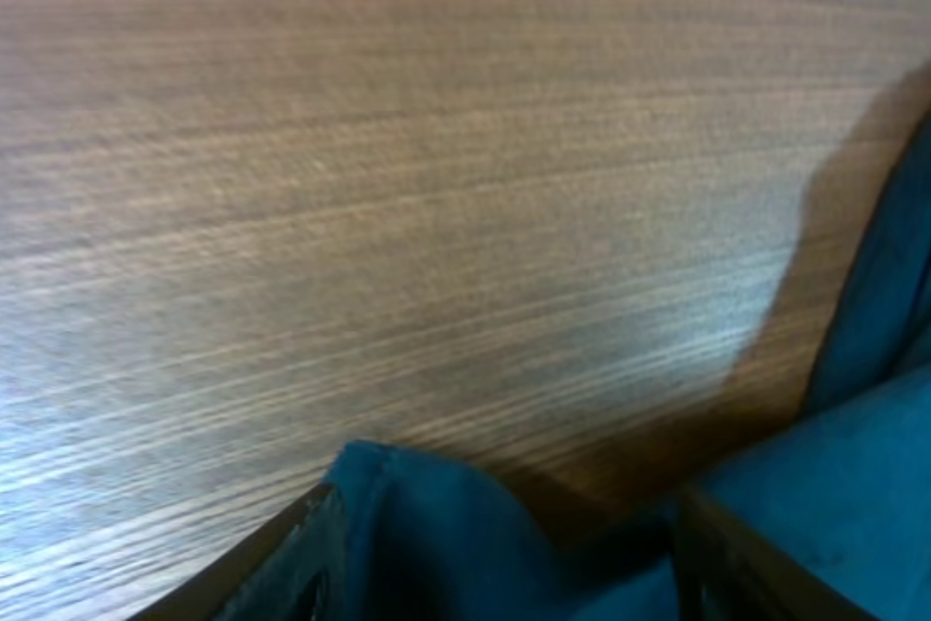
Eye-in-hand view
Measured from the fingertips, the shorts at (426, 535) is 4.8cm away.
